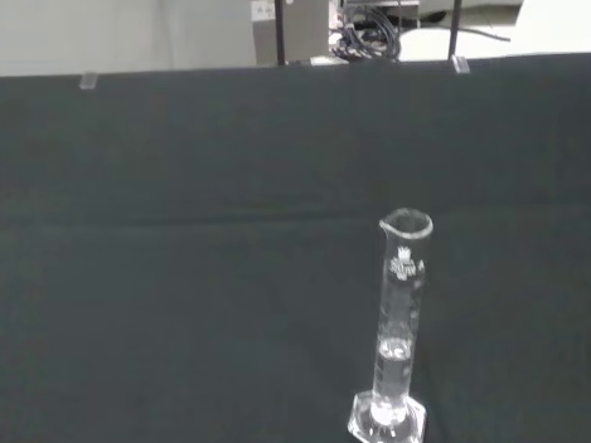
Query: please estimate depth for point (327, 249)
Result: Somewhere near 75.3 cm.
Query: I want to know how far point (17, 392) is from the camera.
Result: Somewhere near 61.6 cm.
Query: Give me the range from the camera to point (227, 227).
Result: Roughly 78.2 cm from the viewpoint.
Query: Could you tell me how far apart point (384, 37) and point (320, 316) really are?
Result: My estimate is 222.3 cm.
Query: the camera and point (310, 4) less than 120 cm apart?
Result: nope
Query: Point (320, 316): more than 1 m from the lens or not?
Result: nope
